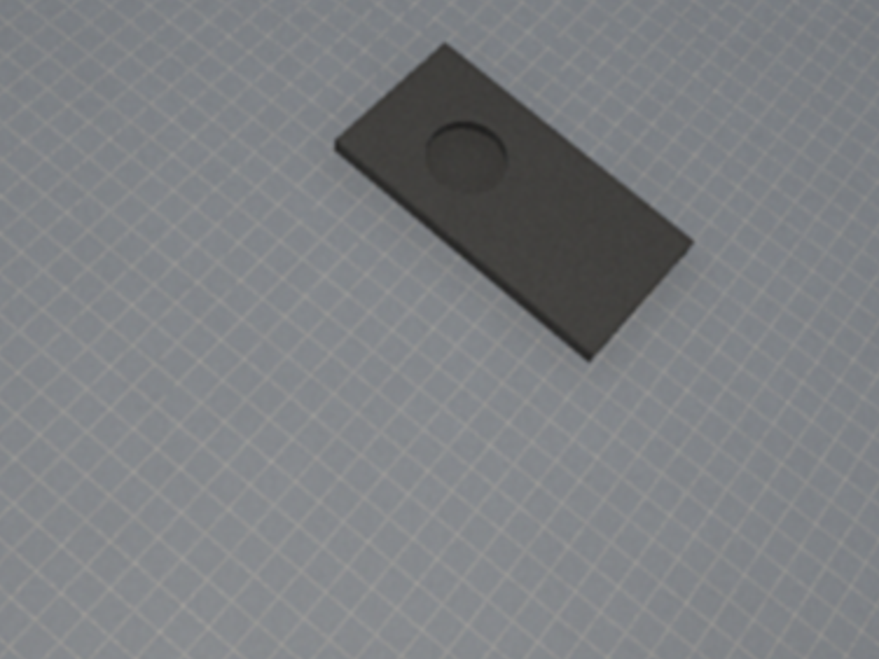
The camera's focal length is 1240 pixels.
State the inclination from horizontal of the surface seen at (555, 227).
0°
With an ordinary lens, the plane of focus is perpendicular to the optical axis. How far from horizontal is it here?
23°
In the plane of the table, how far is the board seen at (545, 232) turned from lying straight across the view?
41°
